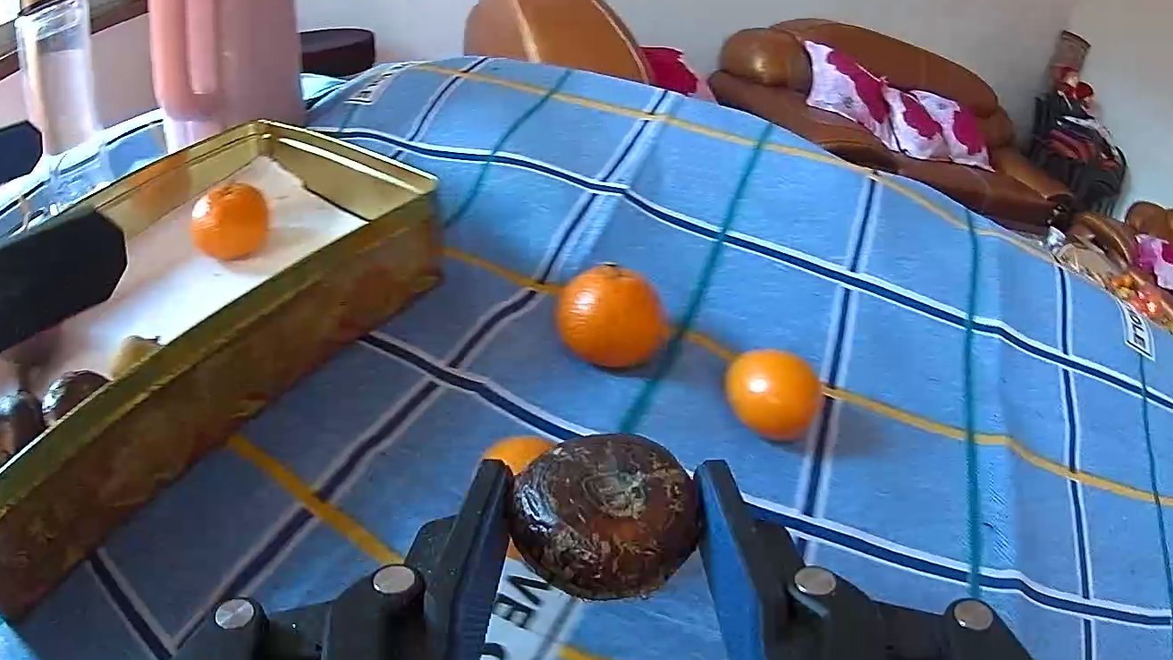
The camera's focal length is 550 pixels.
Input: How far should the jaws open to grab the dark fruit at pixel (604, 514)? Use a full sentence.
Output: From the image, the width of the dark fruit at pixel (604, 514) is estimated at 3.8 cm.
Input: Which one is more distant from the lens: the gold tin tray or the dark fruit at pixel (604, 514)? Use a full sentence.
Output: Comparing the gold tin tray with the dark fruit at pixel (604, 514), the object at greater depth is the gold tin tray.
Input: What distance separates the blue checked cloth from the camera? Answer in a sentence.
Output: The camera's distance to the blue checked cloth comes out to 21.1 cm.
